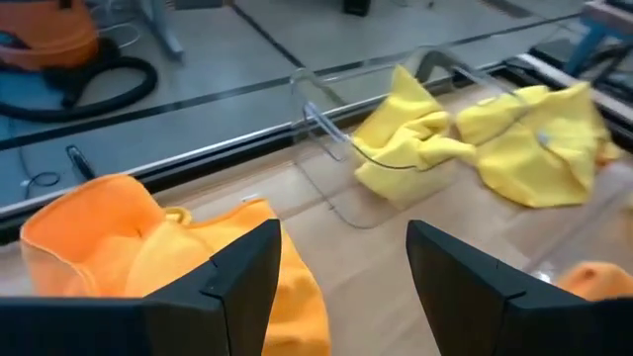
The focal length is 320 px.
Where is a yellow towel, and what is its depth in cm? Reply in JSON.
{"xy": [399, 138], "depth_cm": 36.4}
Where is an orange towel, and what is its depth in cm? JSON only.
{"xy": [111, 246], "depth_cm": 25.0}
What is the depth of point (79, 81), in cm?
170.7
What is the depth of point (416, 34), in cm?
295.8
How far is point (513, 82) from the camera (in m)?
0.66
